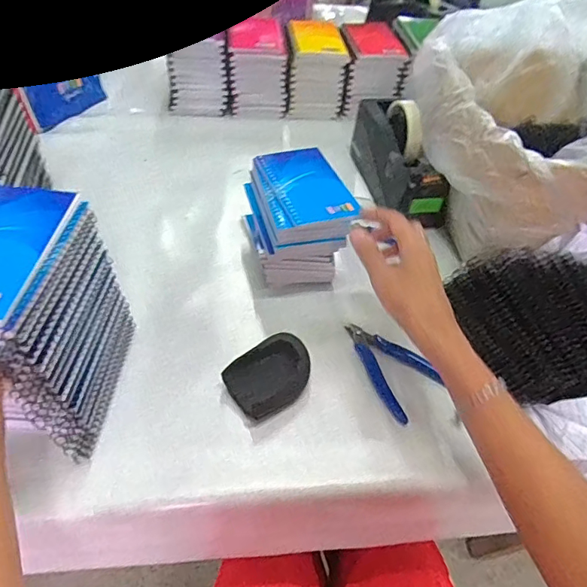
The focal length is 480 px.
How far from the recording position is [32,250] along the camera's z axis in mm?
338

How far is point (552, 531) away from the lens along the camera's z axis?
33.8 cm

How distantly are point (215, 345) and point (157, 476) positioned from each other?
0.142 meters

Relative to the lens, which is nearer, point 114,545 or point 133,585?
point 114,545

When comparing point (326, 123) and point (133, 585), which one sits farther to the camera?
point (133, 585)

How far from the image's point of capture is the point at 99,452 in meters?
0.419

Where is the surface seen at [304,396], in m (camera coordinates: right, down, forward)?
(0.011, 0.102, 0.473)

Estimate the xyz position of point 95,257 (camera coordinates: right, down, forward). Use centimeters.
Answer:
(-16.8, -3.1, 40.4)

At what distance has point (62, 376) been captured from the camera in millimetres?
368

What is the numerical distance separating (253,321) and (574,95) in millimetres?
547

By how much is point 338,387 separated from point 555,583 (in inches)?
9.01

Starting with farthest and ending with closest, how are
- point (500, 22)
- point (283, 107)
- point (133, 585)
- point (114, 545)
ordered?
point (133, 585) → point (283, 107) → point (500, 22) → point (114, 545)

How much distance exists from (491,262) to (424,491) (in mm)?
257

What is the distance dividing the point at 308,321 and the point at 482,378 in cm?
21.0

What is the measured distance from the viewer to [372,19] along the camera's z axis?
0.985 meters

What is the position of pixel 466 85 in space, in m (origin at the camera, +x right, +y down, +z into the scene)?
(0.204, -0.245, 0.564)

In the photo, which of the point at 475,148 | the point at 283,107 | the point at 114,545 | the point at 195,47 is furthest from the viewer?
the point at 283,107

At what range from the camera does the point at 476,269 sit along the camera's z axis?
0.528 metres

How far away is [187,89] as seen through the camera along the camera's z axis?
75.2 centimetres

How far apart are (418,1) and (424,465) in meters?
0.930

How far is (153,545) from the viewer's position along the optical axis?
17.82 inches

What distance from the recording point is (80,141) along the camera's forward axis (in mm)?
701

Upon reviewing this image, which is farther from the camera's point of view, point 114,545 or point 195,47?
point 195,47
